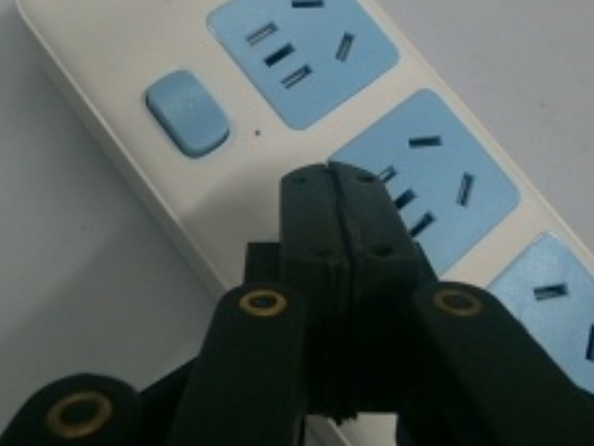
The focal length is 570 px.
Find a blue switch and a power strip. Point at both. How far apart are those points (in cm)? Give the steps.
Blue switch: pixel (183, 105), depth ≈ 12.0 cm
Power strip: pixel (238, 69), depth ≈ 12.6 cm
Gap across the image ≈ 1.4 cm
Depth gap = 12.6 − 12.0 = 0.6 cm
Straight-line distance = √(gap across the image² + depth gap²) = √(1.4² + 0.6²) = 1.5 cm
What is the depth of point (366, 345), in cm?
7.4
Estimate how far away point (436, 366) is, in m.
0.060
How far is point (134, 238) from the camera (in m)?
0.139
